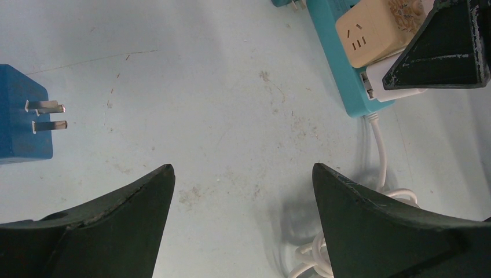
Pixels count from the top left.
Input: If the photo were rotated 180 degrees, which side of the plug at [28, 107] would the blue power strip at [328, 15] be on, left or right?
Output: left
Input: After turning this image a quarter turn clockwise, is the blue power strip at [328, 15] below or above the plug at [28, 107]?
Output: below
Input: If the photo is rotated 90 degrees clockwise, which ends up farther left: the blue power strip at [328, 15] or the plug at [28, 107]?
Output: the plug
